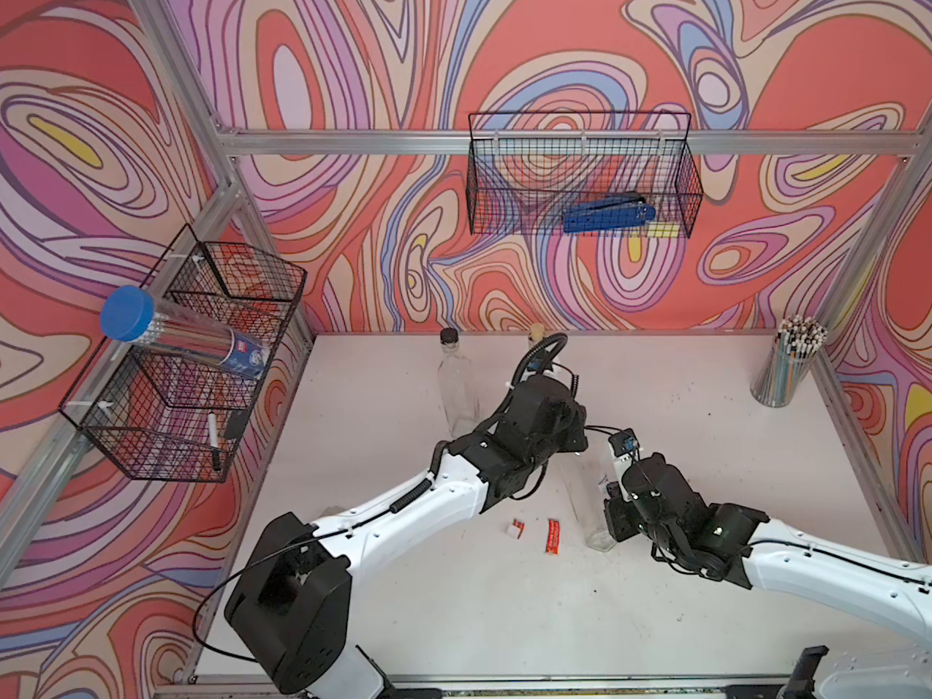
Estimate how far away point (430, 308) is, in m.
1.216
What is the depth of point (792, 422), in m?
1.086
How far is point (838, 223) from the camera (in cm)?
106.0
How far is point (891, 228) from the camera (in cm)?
102.0
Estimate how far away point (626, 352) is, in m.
1.257
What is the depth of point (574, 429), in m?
0.741
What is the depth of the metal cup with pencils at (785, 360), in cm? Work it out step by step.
True span ≈ 19.6 cm
Edge pixels: (761, 403), (809, 318)
Span in the image = √((809 − 761)² + (403 − 318)²) = 98 px
Focal length ≈ 540 px
Distance from the camera = focal length × true span ÷ span in the image = 540 × 19.6 ÷ 98 = 108.0 cm
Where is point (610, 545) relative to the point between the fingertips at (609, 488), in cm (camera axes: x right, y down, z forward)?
0.8, 10.3, 4.5
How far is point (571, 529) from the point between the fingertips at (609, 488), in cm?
13.7
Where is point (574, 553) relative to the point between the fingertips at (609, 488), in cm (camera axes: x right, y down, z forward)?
-5.1, 12.2, 6.6
